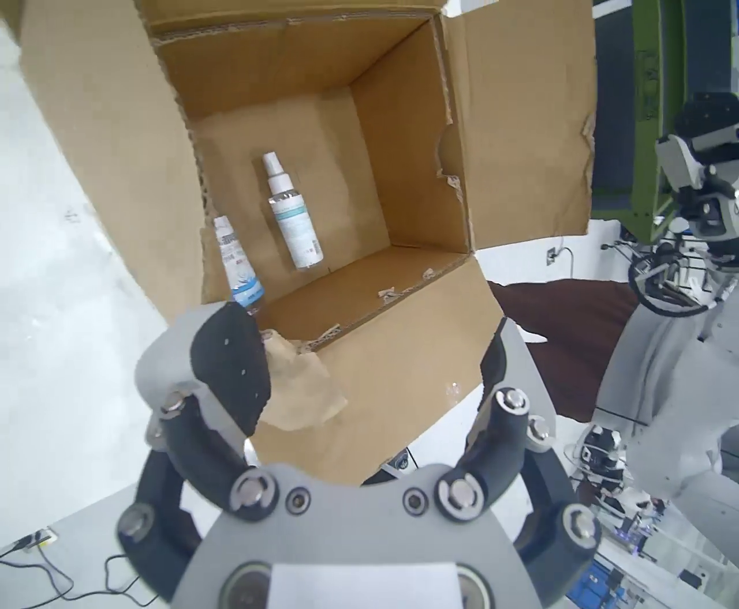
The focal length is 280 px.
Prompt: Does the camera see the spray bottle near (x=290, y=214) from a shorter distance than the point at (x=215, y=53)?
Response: no

